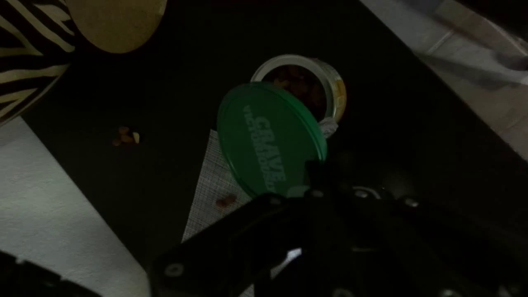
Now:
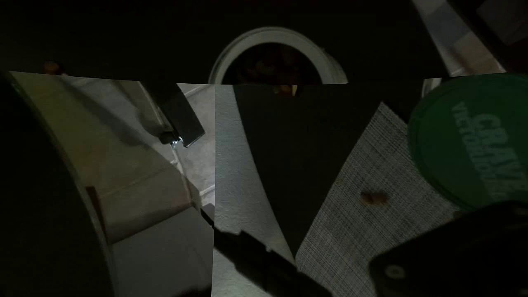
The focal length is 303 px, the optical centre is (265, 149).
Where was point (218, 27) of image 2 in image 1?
[238, 66]
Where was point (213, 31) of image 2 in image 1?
[236, 70]
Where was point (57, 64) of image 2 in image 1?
[128, 127]
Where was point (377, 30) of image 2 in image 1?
[350, 35]
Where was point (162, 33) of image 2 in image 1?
[199, 82]
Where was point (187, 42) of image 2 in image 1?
[219, 83]
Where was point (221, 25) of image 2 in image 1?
[241, 64]
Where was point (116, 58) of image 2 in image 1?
[170, 109]
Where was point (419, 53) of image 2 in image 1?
[383, 41]
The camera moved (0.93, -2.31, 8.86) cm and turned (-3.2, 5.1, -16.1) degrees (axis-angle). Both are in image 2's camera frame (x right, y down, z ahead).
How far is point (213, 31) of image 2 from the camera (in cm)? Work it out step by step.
In image 1: (236, 70)
Lens distortion: small
Without the rotation = (236, 70) rotated by (3.2, -5.1, 16.1) degrees = (234, 42)
Disparity in x = 234 - 213 = 21 px
Pixels from centre = 234 - 265 = -31 px
Depth = (focal length * move right - pixels from centre * move ahead) / disparity = (303 * 0.93 - (-31) * 8.86) / 21 = (281.79 - (-274.66)) / 21 = 556.45 / 21 = 26.5 cm
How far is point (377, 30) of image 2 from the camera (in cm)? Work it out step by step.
In image 1: (350, 35)
Lens distortion: small
Without the rotation = (350, 35) rotated by (3.2, -5.1, 16.1) degrees = (353, 43)
Disparity in x = 353 - 377 = -24 px
Pixels from centre = 353 - 265 = 88 px
Depth = (focal length * move right - pixels from centre * move ahead) / disparity = (303 * 0.93 - 88 * 8.86) / (-24) = (281.79 - 779.68) / (-24) = -497.89 / (-24) = 20.7 cm
